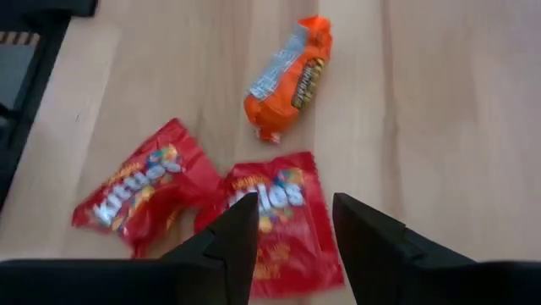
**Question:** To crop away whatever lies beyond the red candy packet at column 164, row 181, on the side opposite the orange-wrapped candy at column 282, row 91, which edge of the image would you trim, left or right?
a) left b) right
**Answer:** a) left

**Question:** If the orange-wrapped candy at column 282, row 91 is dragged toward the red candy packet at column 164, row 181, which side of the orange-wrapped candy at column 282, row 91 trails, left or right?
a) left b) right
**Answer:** b) right

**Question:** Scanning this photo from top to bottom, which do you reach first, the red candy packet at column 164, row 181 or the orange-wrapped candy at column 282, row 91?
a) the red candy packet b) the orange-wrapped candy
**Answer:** b) the orange-wrapped candy

